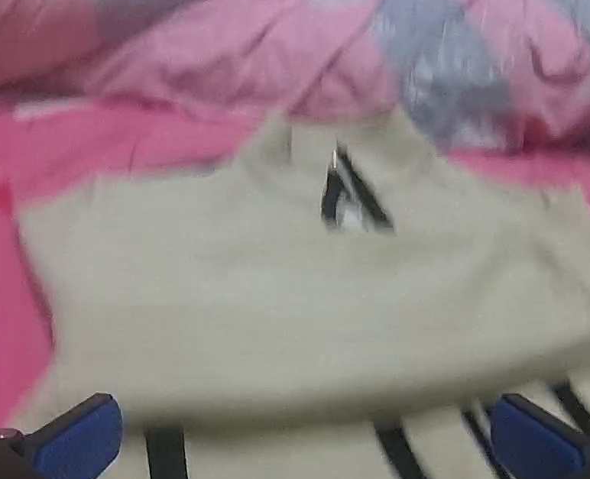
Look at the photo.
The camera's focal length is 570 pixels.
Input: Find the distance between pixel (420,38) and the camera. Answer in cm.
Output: It's about 64.2 centimetres away.
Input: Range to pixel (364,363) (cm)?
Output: The depth is 27.0 centimetres.
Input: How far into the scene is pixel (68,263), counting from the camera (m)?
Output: The camera is 0.304 metres from pixel (68,263).
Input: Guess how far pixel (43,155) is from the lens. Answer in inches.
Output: About 18.2 inches from the camera.
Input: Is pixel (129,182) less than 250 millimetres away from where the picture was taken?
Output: Nope.
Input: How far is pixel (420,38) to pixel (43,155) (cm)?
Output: 44.2 centimetres
